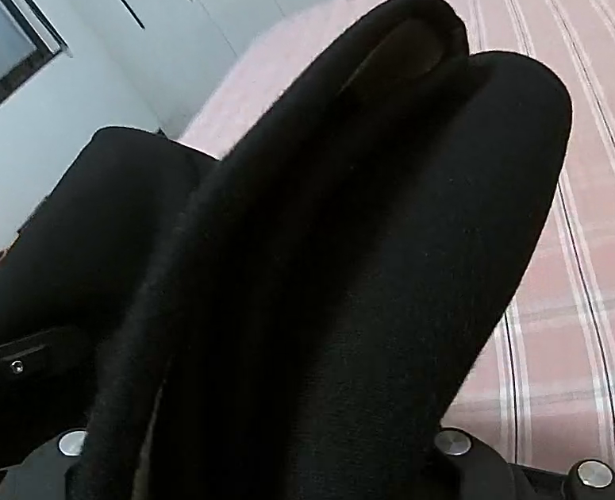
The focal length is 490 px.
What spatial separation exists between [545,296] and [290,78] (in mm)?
897

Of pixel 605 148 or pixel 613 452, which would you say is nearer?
pixel 613 452

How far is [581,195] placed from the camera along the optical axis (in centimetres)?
45.7

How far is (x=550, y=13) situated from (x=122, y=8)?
8.405 feet

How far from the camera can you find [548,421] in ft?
1.069

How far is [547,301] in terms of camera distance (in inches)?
15.78

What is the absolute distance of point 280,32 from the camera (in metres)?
1.543

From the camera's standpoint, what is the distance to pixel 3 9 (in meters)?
2.262

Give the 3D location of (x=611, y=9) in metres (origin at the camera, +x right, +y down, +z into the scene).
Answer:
(0.543, -0.404, 0.657)

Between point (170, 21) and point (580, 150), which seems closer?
point (580, 150)

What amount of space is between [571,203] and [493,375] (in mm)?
208

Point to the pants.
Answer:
(340,267)

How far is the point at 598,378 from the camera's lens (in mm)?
327

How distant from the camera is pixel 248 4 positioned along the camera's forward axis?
7.676 ft

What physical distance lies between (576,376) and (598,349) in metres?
0.030

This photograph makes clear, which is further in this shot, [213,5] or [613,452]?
[213,5]

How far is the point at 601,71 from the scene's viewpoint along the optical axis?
56.8cm

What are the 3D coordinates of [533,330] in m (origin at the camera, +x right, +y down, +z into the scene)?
(0.196, 0.071, 0.388)
